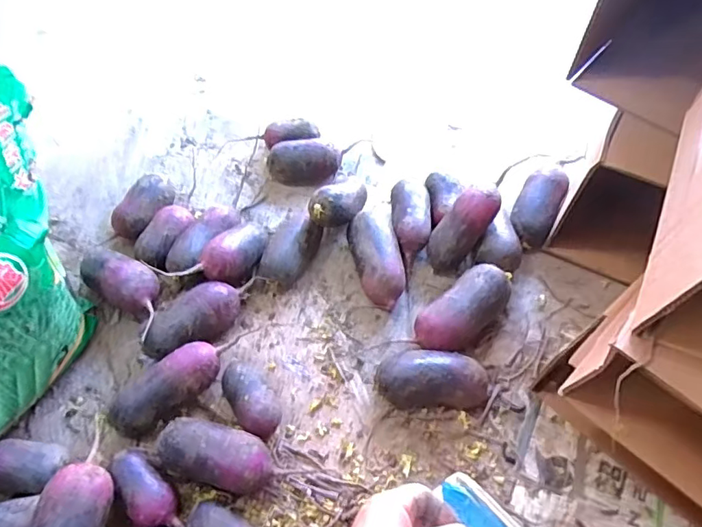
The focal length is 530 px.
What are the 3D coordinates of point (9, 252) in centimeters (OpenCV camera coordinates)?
(-35.7, -1.1, 52.9)

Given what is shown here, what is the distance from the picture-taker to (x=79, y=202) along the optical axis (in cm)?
83.5

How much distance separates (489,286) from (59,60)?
3.193ft

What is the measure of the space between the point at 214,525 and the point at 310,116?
0.663 meters

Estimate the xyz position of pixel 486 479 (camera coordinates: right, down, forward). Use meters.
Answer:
(0.154, 0.246, 0.612)

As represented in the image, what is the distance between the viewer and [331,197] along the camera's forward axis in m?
0.705

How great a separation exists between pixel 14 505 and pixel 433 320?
0.509 meters

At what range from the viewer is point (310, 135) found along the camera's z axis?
0.846 metres

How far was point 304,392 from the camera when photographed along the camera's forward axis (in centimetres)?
66.3

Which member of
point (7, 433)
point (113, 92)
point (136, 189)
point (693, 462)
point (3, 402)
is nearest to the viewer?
point (693, 462)

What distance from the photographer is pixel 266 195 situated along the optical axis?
0.844m

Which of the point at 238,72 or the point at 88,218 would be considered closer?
the point at 88,218

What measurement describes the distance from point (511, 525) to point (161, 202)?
0.608 metres

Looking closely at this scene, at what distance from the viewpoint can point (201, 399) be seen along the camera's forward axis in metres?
0.659

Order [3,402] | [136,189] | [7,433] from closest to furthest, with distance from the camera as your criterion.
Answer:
[3,402]
[7,433]
[136,189]

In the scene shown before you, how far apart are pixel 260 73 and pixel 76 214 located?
43.2 cm

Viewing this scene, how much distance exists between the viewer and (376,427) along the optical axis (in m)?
0.646

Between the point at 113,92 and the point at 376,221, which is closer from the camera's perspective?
the point at 376,221

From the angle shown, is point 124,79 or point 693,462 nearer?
point 693,462

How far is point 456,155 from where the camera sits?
0.874 meters

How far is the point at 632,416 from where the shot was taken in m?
0.532

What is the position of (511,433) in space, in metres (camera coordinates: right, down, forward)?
(0.188, 0.201, 0.636)

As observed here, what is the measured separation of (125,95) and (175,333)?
0.570 m
